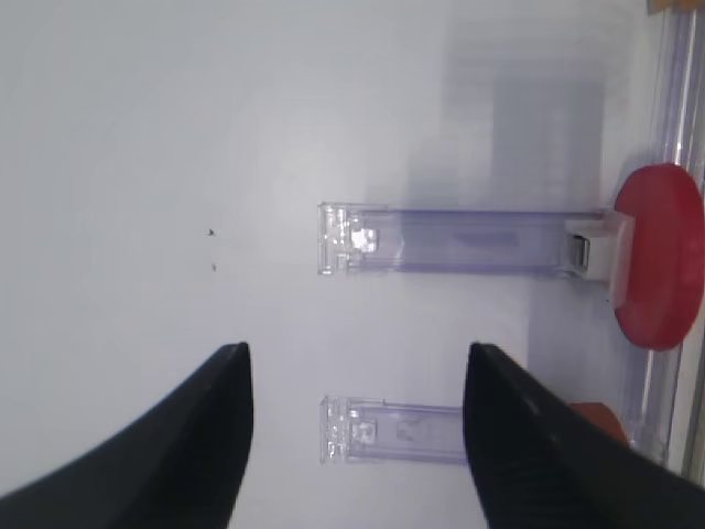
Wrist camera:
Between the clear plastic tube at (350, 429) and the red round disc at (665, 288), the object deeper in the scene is the clear plastic tube.
